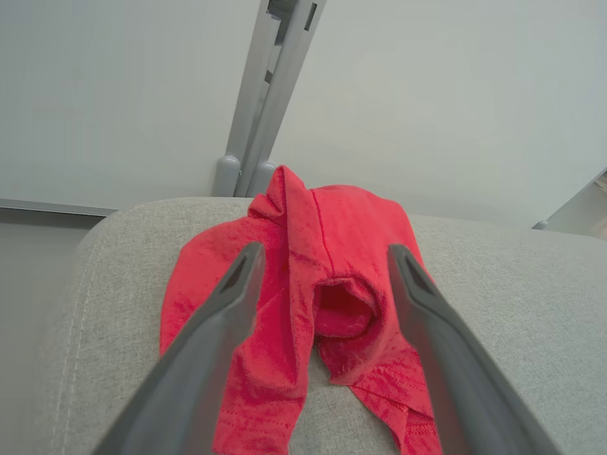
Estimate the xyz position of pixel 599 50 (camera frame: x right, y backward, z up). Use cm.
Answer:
(58.5, -56.2, 35.2)

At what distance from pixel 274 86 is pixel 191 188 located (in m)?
0.240

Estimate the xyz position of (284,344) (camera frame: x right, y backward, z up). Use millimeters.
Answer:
(-9, -155, -58)

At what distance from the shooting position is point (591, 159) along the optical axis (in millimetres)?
813

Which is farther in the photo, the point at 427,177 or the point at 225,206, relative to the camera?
the point at 427,177

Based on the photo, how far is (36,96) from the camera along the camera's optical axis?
1.367ft

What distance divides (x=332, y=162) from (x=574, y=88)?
54.4 cm

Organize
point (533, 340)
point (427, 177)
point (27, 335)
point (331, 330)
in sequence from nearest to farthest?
point (331, 330)
point (533, 340)
point (27, 335)
point (427, 177)

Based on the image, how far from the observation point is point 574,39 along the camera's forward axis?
21.02 inches

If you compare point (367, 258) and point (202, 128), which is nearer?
point (367, 258)

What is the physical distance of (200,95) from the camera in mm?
470

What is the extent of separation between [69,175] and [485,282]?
0.628m

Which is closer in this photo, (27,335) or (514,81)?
(27,335)

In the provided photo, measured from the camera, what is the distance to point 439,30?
0.477m

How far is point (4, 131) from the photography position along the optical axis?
438 millimetres

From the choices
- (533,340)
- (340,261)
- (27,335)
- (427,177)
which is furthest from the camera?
(427,177)

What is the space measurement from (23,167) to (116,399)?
49.6 cm

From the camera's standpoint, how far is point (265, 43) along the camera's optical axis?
442mm

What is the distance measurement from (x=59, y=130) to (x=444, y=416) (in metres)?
0.582

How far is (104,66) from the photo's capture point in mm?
412

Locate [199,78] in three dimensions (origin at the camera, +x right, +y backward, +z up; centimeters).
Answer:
(-15.1, -45.2, 21.7)

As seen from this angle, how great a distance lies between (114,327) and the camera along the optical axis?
0.637ft

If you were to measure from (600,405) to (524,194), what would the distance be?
0.748 m
